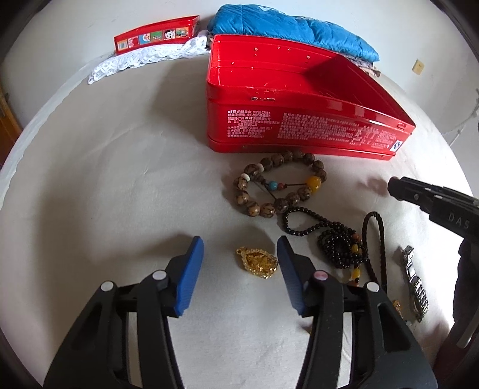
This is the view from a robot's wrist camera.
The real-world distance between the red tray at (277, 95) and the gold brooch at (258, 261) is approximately 119 millimetres.
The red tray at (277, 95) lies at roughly 118 millimetres from the camera.
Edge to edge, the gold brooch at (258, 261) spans 17 millimetres.
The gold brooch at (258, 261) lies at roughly 119 millimetres from the camera.
